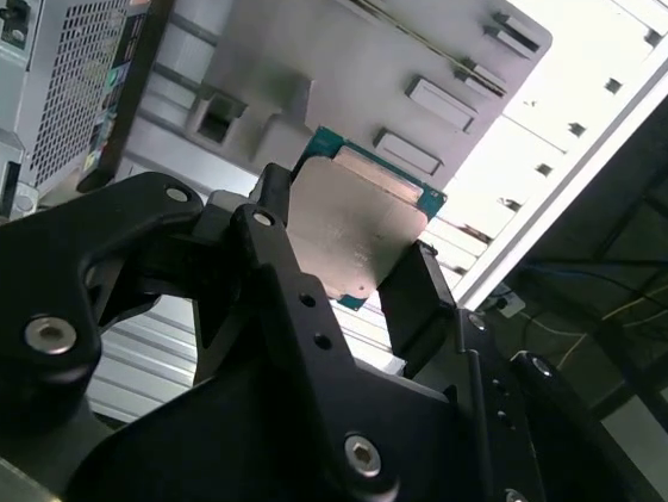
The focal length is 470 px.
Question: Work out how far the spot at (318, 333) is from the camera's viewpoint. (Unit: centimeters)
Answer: 7.9cm

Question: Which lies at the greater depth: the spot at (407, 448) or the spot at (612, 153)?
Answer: the spot at (612, 153)

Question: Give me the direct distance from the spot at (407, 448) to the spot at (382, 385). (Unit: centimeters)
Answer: 1.3cm

